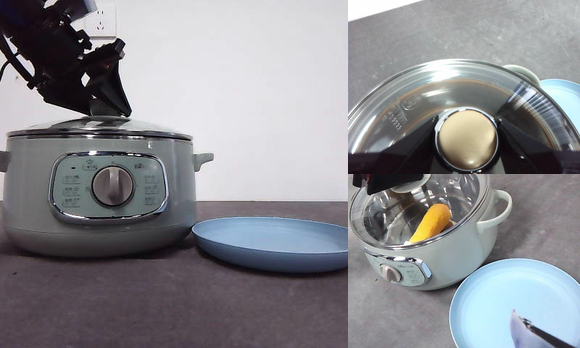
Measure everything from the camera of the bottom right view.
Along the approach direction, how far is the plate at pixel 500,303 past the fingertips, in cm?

24

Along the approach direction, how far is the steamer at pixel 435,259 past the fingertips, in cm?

23

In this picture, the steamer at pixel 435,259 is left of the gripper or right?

right

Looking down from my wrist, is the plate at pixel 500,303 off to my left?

no

